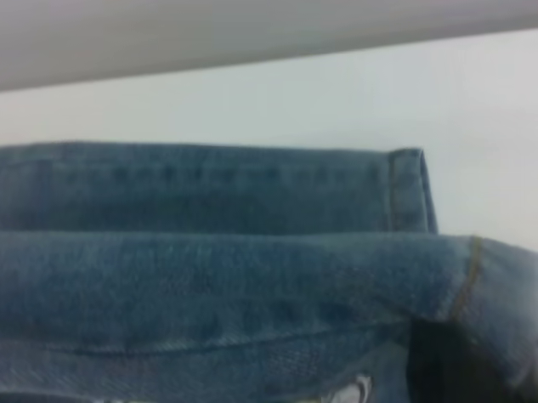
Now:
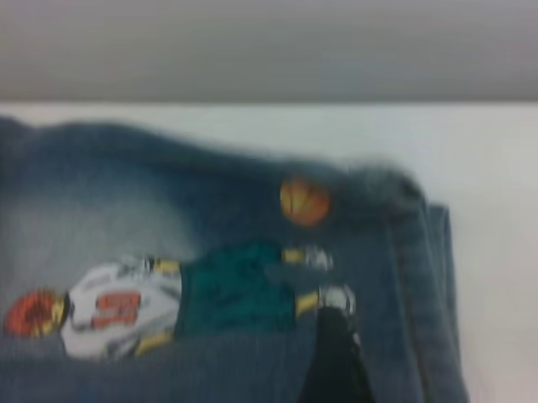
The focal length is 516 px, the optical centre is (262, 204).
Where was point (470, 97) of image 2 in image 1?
[440, 30]
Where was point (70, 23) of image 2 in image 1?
[37, 9]
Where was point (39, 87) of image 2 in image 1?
[18, 74]
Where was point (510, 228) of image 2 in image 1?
[482, 160]
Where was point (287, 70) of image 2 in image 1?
[257, 26]
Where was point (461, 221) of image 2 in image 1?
[436, 159]
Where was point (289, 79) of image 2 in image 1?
[260, 35]
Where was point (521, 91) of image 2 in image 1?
[489, 18]
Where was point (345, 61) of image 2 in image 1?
[313, 11]
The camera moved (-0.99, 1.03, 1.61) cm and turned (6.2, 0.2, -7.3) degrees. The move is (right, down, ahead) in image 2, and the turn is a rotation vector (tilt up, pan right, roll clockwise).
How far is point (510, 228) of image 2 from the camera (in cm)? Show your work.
Match in image 1: (482, 160)
Lens distortion: small
Corrected for the turn = (482, 160) rotated by (-6.2, -0.2, 7.3) degrees = (480, 244)
Shift in x = 480 − 510 = -30 px
Pixels from centre = 480 − 262 = 218 px
Depth = (focal length × move right − pixels from centre × move ahead) / shift = (516 × (-0.99) − 218 × 1.61) / (-30) = (-510.84 − 350.98) / (-30) = -861.82 / (-30) = 28.7 cm
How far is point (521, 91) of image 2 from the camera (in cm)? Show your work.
Match in image 1: (489, 18)
Lens distortion: small
Corrected for the turn = (489, 18) rotated by (-6.2, -0.2, 7.3) degrees = (498, 108)
Shift in x = 498 − 521 = -23 px
Pixels from centre = 498 − 262 = 236 px
Depth = (focal length × move right − pixels from centre × move ahead) / shift = (516 × (-0.99) − 236 × 1.61) / (-23) = (-510.84 − 379.96) / (-23) = -890.8 / (-23) = 38.7 cm
